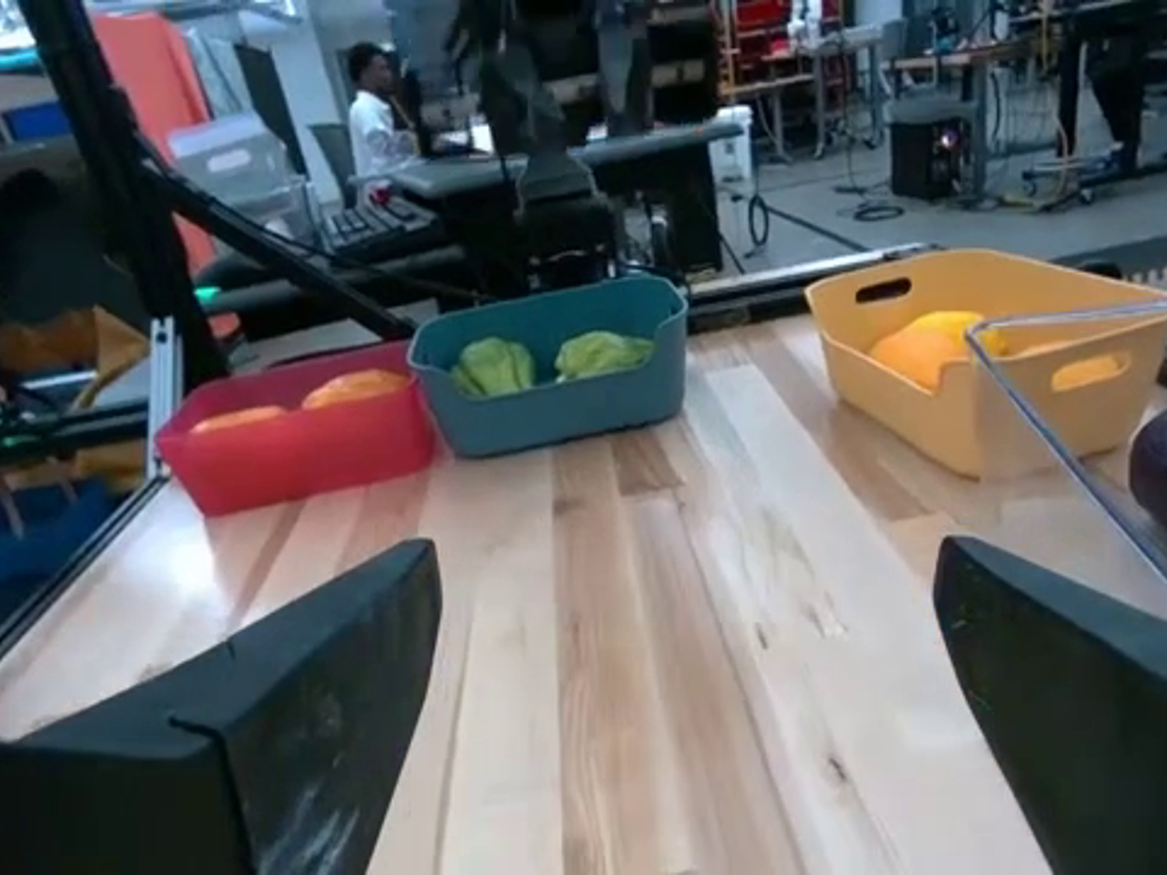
(1) How broad is the teal basket at column 635, row 305 (cm)? Round it. Number only.
Solution: 18
(2) How far is the red basket at column 317, row 450 from where the picture was taken (cm)? Round it. Number only.
Solution: 56
(3) Given the green vegetable at column 494, row 373 and the orange basket at column 954, row 421, return the one closer to the camera.
Solution: orange basket
(4) What's the z-distance of the teal basket at column 635, row 305 from the camera (cm)? Round it. Number only.
Solution: 65
